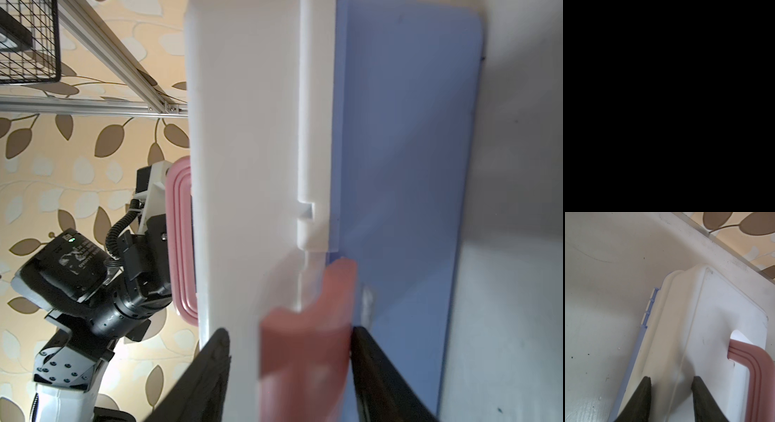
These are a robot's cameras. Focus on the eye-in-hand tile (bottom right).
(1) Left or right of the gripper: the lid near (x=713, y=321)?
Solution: My answer: right.
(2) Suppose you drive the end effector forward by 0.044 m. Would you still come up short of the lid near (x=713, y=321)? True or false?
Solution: false
